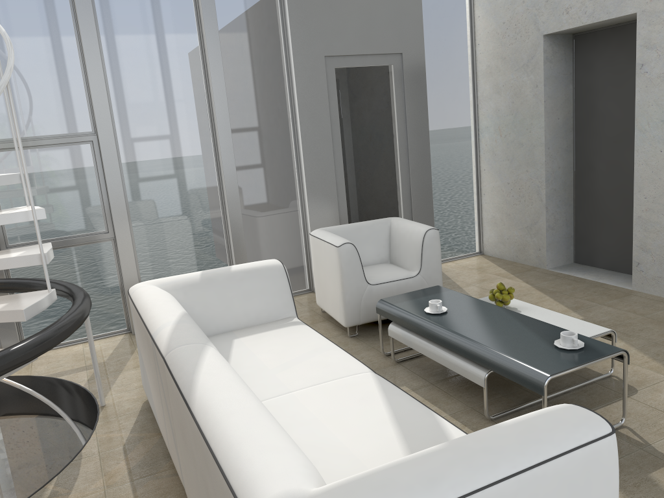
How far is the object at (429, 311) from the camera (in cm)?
336.1
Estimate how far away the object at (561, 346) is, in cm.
271.0
